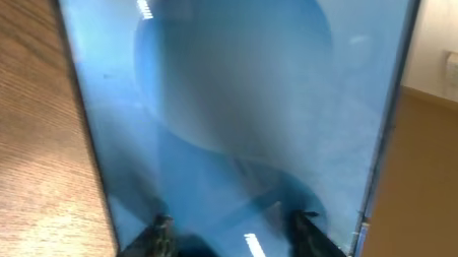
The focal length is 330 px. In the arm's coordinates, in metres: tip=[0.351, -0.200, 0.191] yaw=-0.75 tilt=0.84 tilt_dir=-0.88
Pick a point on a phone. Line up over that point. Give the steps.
Phone: pixel (237, 33)
Spot straight below the gripper: (231, 233)
Gap right in the image ≈ 0.008 m
Gap up in the image ≈ 0.056 m
Image right, in the arm's axes = (cos(yaw), sin(yaw)) = (cos(-0.75), sin(-0.75)) = (0.732, -0.682)
Image up, in the arm's axes = (-sin(yaw), cos(yaw)) = (0.682, 0.732)
Move = gap right × image right + gap up × image up = 0.008 × (0.732, -0.682) + 0.056 × (0.682, 0.732) = (0.044, 0.036) m
New position = tip + move = (0.351, -0.200) + (0.044, 0.036) = (0.395, -0.164) m
Distance to move = √(0.044² + 0.036²) = 0.057 m
Lined up before moving (within 0.02 m)? 0.057 ≥ 0.02, so no
